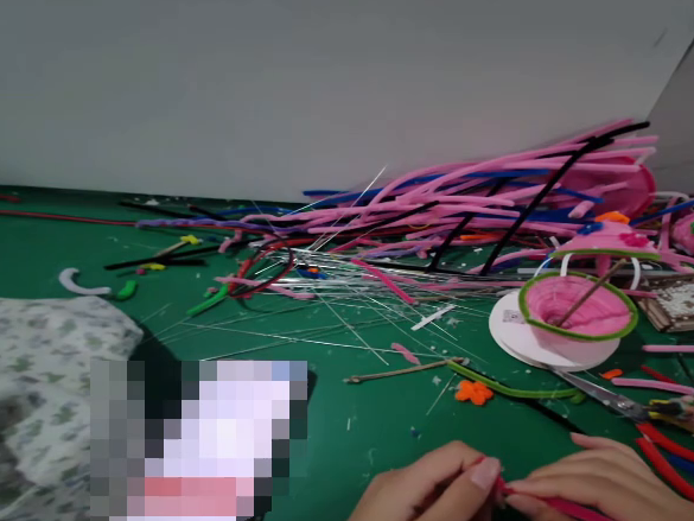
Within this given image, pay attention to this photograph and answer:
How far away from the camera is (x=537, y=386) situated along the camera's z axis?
0.25 metres

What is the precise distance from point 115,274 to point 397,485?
1.312 feet

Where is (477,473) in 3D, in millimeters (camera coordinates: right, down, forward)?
(62, 138, 150)

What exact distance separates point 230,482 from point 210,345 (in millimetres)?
150

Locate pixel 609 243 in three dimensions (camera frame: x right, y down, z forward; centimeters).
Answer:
(24.2, -2.6, 30.7)

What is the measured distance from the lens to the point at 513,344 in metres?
0.29

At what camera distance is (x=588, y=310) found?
0.934 feet

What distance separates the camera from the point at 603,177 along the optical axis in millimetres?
417

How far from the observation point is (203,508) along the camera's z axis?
0.22 metres

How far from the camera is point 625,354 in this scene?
267 mm

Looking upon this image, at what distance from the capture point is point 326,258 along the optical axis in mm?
431

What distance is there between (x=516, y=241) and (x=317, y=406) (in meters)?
0.34

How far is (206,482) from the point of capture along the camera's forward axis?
0.23m

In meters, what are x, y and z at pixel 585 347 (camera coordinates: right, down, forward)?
(0.201, 0.094, 0.267)

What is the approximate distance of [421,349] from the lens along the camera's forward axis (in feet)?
1.01

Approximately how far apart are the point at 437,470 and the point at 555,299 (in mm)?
232
